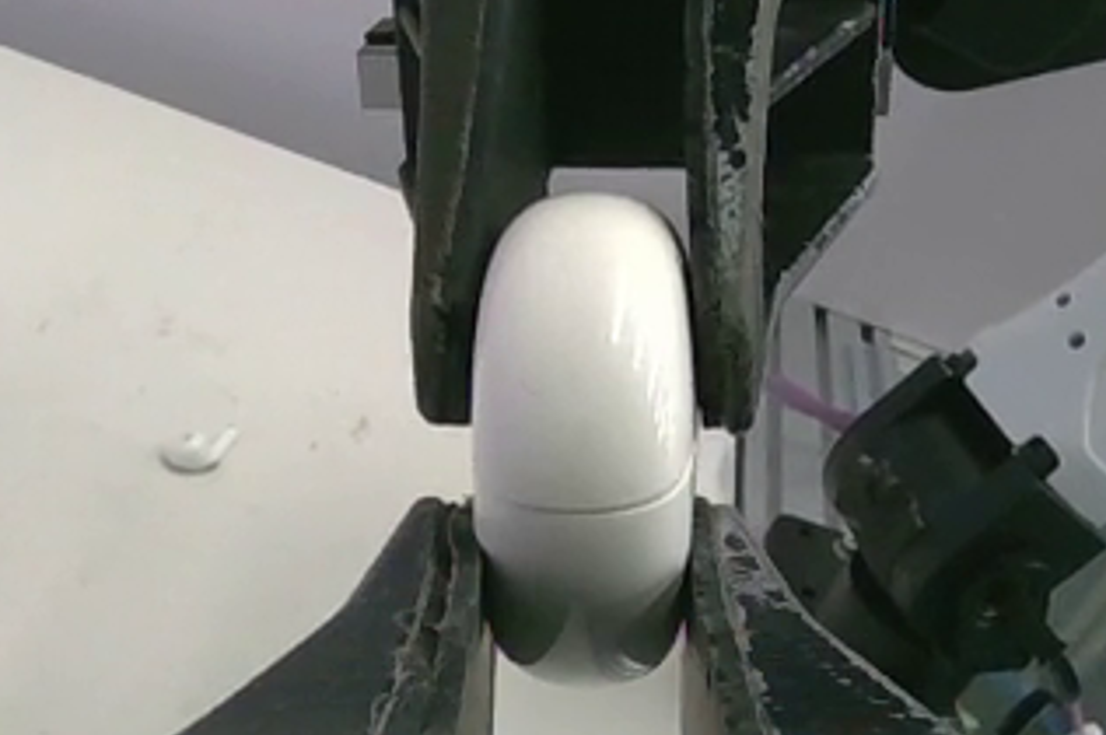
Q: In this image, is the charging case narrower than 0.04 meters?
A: yep
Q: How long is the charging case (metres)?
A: 0.046
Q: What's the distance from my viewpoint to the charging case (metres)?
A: 0.120
